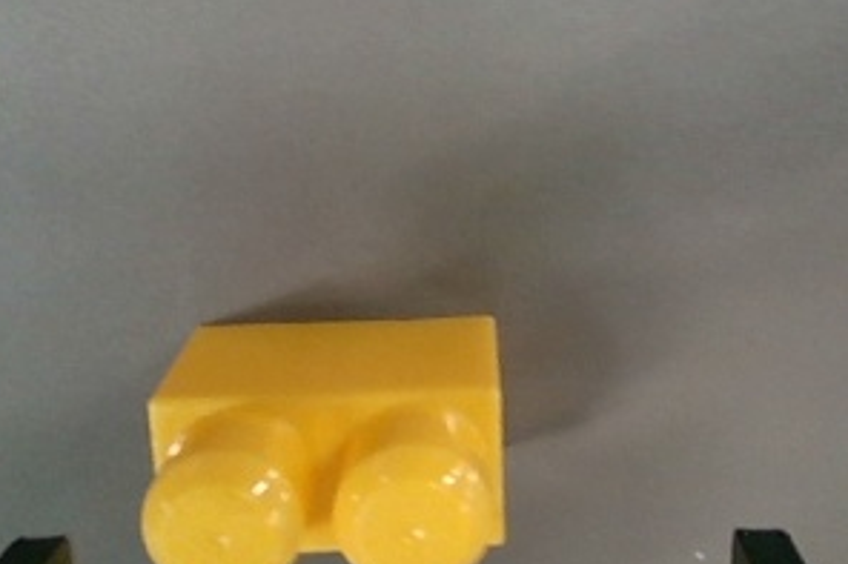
Width-wise, the yellow block @ (345, 439) comes in at 2.3 in.
